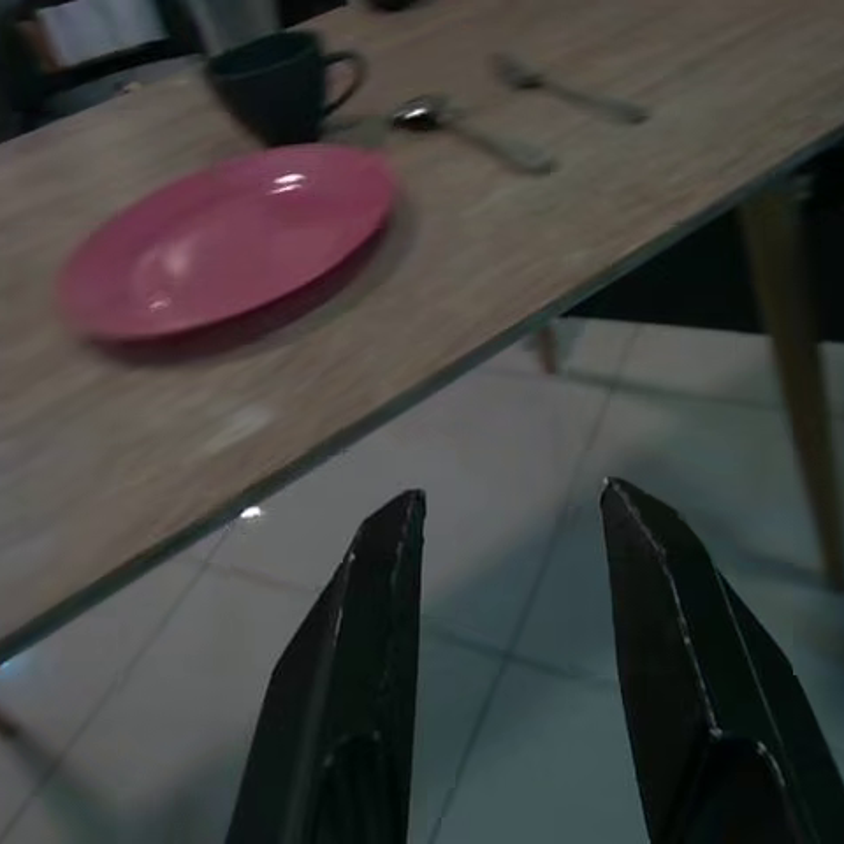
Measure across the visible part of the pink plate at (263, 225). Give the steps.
Real size ≈ 20.6 cm
Edge pixels: (61, 308), (392, 173)
Size in pixels = √((392 − 61)² + (308 − 173)²) = 357 px
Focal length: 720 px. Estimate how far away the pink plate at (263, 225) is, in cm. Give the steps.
Distance = focal length × real size ÷ size in pixels = 720 × 20.6 ÷ 357 = 41.5 cm
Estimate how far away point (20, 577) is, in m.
0.281
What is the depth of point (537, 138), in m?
0.469
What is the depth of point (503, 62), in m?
0.577
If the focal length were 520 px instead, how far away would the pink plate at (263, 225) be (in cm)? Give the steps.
Distance = focal length × real size ÷ size in pixels = 520 × 20.6 ÷ 357 = 30.0 cm
